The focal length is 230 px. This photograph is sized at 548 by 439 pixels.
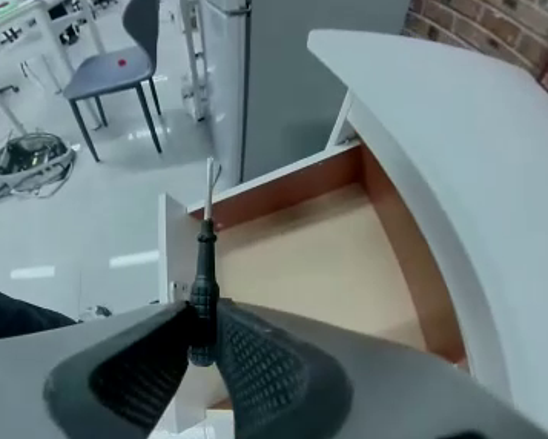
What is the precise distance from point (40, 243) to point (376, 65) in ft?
4.118

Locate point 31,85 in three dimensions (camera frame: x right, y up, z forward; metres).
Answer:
(-2.205, 1.235, 1.153)

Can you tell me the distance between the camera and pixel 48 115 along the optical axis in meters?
1.016

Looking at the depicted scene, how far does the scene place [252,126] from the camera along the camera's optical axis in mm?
690

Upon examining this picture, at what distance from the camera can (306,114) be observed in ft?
2.387

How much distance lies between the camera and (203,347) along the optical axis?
0.366 feet

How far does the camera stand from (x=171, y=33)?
1686 mm

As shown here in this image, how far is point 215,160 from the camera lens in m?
1.035

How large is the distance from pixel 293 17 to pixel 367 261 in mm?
528

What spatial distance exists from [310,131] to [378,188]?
53.3 cm

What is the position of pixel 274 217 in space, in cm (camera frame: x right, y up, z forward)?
(0.0, 0.4, 40.9)

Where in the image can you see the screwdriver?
[201, 267]

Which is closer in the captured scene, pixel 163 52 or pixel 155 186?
pixel 155 186

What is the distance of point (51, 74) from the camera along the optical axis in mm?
992

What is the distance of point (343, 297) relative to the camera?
1.125 ft

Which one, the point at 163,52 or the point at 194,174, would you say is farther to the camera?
the point at 163,52

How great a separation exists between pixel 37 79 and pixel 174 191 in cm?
214.8

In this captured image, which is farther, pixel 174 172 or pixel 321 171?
pixel 174 172
